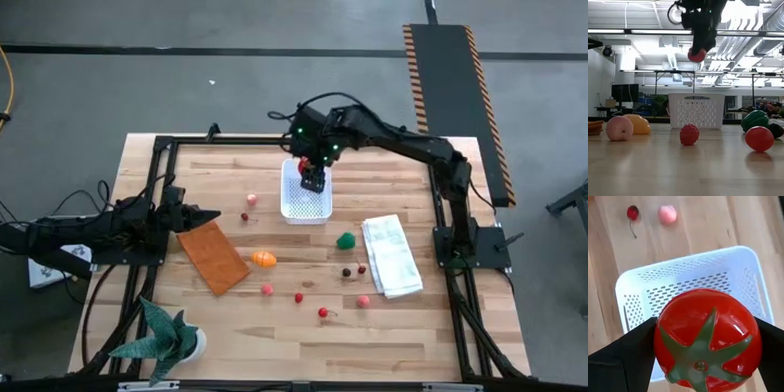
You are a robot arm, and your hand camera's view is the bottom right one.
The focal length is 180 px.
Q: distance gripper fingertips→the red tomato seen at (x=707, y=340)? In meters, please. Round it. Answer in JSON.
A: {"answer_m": 0.03}
